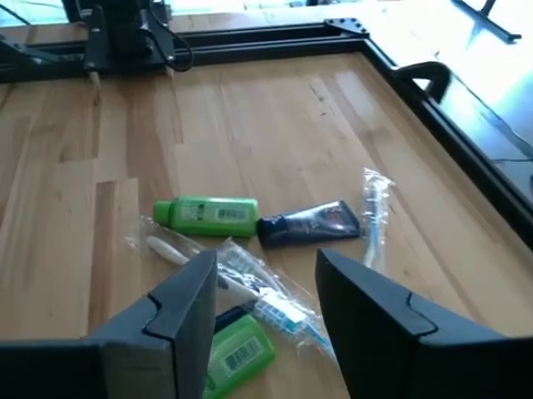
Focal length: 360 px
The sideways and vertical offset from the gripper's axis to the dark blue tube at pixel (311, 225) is 2.2 in to the right and 3.3 in down.
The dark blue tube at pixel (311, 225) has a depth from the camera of 13.0 in.
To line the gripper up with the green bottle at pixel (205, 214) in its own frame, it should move 1.6 in to the left and 2.9 in down.
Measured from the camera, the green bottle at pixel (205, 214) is 12.9 in away.
